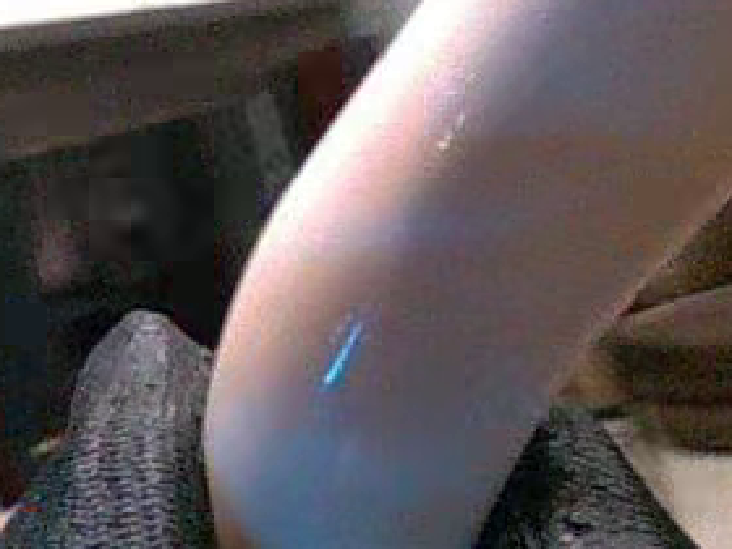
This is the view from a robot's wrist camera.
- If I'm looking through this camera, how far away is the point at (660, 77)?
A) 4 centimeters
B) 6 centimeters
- B)
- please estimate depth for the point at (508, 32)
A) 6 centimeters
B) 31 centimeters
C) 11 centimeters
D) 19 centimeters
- A)
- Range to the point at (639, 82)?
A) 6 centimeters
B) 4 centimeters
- A)
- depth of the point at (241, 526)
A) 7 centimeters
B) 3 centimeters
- A)
